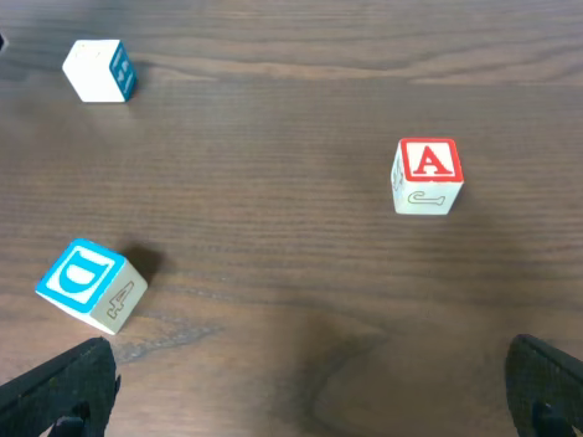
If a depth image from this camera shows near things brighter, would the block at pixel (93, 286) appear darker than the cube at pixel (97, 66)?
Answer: no
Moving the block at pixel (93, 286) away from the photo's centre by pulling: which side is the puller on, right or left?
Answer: left
